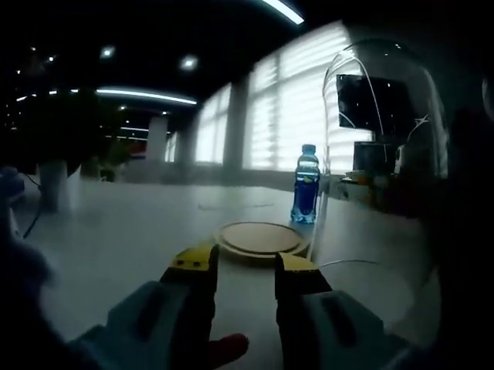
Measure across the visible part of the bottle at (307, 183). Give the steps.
Real span: about 6.5 cm
Endpoints: (295, 182), (319, 185)
Span in pixels = sqrt((319 - 295)^2 + (185 - 182)^2) = 24 px
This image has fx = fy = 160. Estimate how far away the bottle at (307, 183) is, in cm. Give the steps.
Distance from the camera = focal length * real span / span in pixels = 160 * 6.5 / 24 = 43.3 cm
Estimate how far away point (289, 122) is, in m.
1.793
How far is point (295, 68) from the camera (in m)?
1.702
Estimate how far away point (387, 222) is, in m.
0.391
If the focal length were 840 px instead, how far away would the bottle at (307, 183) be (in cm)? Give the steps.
Distance from the camera = focal length * real span / span in pixels = 840 * 6.5 / 24 = 227.5 cm
